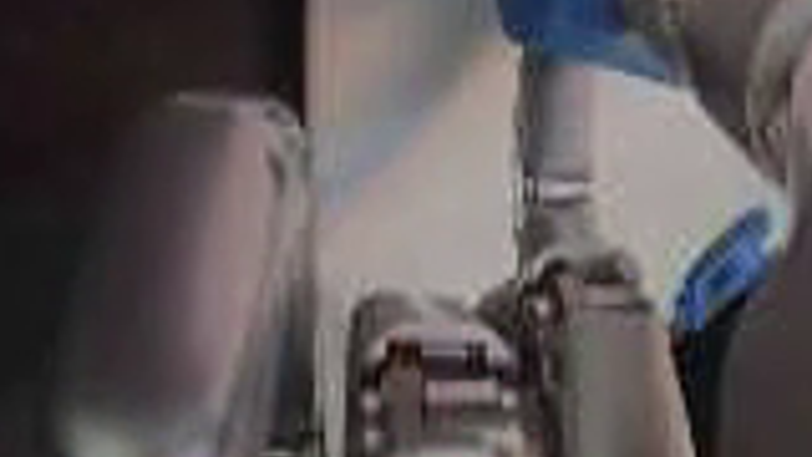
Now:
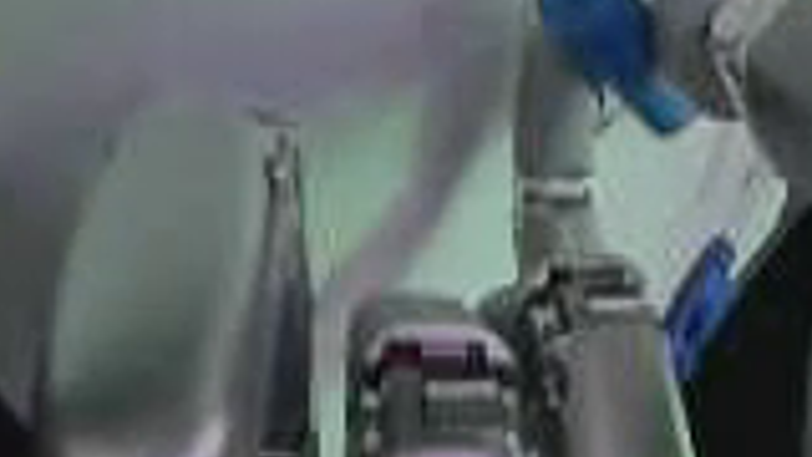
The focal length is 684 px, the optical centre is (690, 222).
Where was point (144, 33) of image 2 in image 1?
out of view
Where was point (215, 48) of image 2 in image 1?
out of view
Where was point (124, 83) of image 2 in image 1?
out of view
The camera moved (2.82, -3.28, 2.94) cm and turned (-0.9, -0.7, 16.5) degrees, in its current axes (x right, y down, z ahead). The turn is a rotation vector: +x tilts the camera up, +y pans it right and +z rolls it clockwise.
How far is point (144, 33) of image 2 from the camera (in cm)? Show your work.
In image 1: out of view, so can't triangulate
Depth ≈ 6.5 cm
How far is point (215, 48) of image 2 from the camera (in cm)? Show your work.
In image 1: out of view, so can't triangulate
Depth ≈ 7.5 cm
